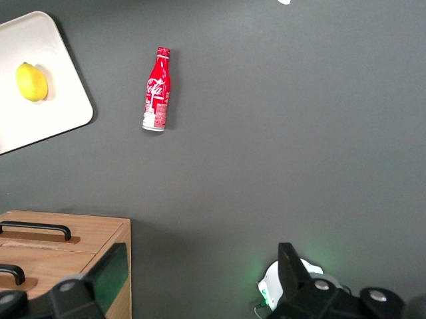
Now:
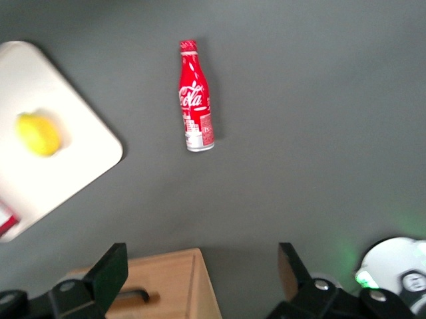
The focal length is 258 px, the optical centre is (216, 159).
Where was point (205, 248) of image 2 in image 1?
[135, 221]
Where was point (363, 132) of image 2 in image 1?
[282, 156]
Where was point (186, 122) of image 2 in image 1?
[146, 105]
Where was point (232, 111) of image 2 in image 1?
[185, 110]
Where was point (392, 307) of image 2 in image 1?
on the gripper
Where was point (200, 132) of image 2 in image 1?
[154, 115]
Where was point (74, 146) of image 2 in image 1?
[56, 101]
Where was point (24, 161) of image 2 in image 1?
[11, 101]
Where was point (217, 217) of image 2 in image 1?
[152, 194]
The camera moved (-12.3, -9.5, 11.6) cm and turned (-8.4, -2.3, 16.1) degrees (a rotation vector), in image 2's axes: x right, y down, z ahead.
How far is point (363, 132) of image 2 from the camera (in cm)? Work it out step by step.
Match in image 1: (282, 156)
Lens distortion: small
Corrected for the turn = (282, 156) rotated by (8.4, 2.3, -16.1) degrees = (285, 98)
Shift in x = 285 - 363 = -78 px
Pixels from centre = 285 - 216 = 69 px
Depth = (focal length * move right - pixels from centre * move ahead) / shift = (258 * (-12.3) - 69 * 11.6) / (-78) = (-3173.4 - 800.4) / (-78) = -3973.8 / (-78) = 50.9 cm
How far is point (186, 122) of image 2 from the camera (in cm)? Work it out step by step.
Match in image 1: (146, 105)
Lens distortion: small
Corrected for the turn = (146, 105) rotated by (8.4, 2.3, -16.1) degrees = (137, 86)
Shift in x = 137 - 186 = -49 px
Pixels from centre = 137 - 216 = -79 px
Depth = (focal length * move right - pixels from centre * move ahead) / shift = (258 * (-12.3) - (-79) * 11.6) / (-49) = (-3173.4 - (-916.4)) / (-49) = -2257 / (-49) = 46.1 cm
